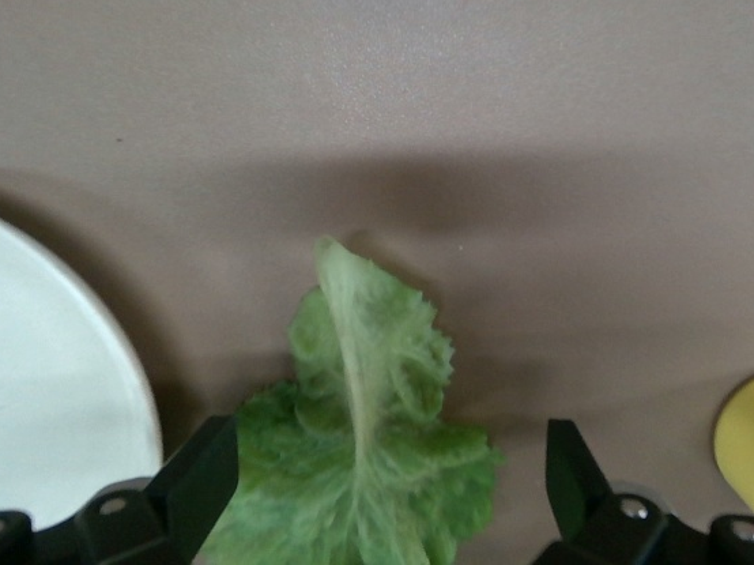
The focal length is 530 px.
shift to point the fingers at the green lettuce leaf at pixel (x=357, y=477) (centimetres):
2 to the left, 3 down
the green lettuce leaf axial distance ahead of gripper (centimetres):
3
